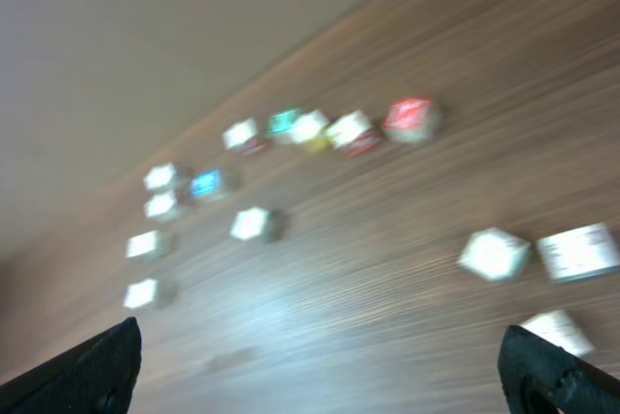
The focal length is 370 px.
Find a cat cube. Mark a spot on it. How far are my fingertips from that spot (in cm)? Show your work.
Where the fingertips would meet: at (319, 343), depth ≈ 9.5 cm
Cat cube: at (580, 253), depth ≈ 25.6 cm
Forward = object depth − fingertip depth = 25.6 − 9.5 = 16.1 cm
Right of the fingertips ≈ 18.1 cm
Down from the fingertips ≈ -0.2 cm
Distance = √(forward² + right² + down²) = √(16.1² + 18.1² + (-0.2)²) = 24.2 cm
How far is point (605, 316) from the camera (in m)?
0.263
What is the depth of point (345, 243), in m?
0.395
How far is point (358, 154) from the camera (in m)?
0.417
